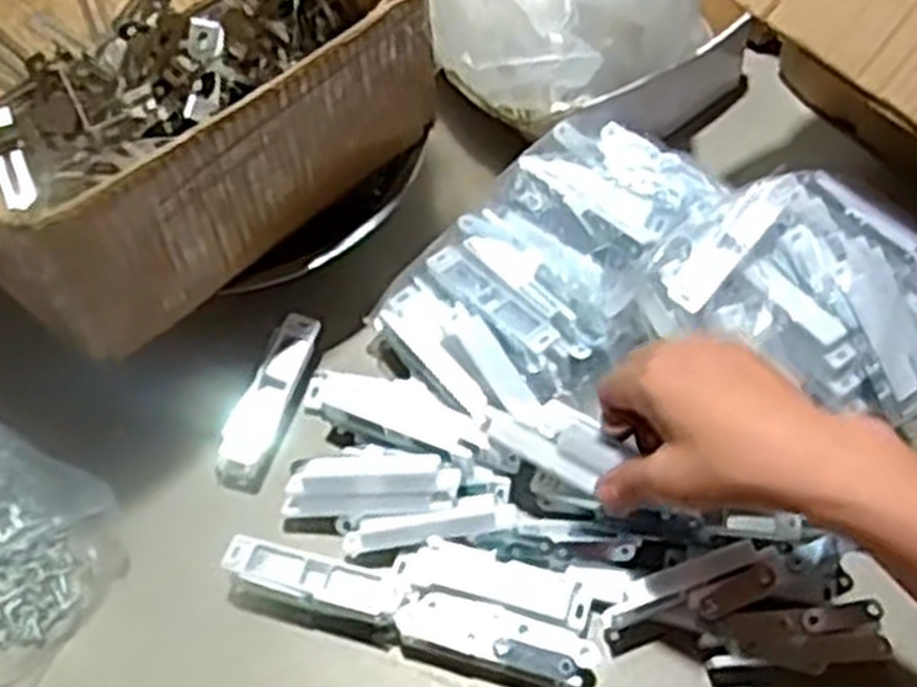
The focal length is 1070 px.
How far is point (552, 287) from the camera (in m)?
0.618
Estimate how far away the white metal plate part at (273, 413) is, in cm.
61.7
